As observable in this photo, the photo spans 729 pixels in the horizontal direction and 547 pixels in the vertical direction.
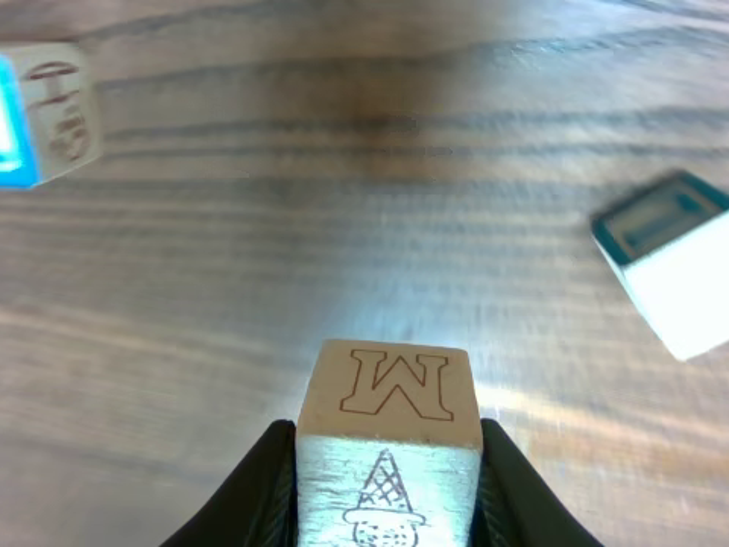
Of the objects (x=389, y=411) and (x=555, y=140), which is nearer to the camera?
(x=389, y=411)

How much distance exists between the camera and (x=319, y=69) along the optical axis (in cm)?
13.2

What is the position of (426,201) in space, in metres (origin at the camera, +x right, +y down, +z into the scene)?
(0.018, -0.021, 0.146)

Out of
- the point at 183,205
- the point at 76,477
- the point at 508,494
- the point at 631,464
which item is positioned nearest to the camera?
the point at 508,494

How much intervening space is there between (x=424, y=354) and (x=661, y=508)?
172 millimetres

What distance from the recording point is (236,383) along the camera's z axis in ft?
0.614

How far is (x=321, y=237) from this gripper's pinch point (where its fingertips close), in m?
0.076

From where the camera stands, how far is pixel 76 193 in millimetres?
156

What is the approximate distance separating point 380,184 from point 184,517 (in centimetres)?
18.6

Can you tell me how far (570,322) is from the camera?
0.530 ft

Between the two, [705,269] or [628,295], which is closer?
[705,269]

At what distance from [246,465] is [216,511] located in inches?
0.49

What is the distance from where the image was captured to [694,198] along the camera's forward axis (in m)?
0.122

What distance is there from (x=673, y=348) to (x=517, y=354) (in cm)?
5.2

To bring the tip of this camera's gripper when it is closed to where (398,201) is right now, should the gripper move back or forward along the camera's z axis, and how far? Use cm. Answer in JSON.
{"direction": "forward", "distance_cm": 5.2}

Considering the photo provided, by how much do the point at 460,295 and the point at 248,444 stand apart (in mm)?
109

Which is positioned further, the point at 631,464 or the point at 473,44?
the point at 631,464

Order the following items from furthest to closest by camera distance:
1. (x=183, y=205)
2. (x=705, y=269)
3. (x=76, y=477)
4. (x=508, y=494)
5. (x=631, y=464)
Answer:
(x=76, y=477) > (x=631, y=464) > (x=183, y=205) > (x=705, y=269) > (x=508, y=494)

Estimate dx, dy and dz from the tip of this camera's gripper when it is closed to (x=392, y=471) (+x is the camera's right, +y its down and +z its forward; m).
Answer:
(0.004, -0.003, -0.018)

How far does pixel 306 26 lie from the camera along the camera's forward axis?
0.417ft

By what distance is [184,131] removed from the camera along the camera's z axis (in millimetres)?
143

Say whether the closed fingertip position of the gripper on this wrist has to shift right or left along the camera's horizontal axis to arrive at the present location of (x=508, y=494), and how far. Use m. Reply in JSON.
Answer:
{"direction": "right", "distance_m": 0.019}

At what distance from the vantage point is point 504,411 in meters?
0.182

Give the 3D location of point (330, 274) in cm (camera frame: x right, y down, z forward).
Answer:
(-1.1, 0.0, 16.1)

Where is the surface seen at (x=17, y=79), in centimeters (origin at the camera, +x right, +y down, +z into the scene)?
(-7.9, -4.4, 11.3)

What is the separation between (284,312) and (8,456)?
0.157 m

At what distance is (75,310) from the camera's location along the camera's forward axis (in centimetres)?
17.8
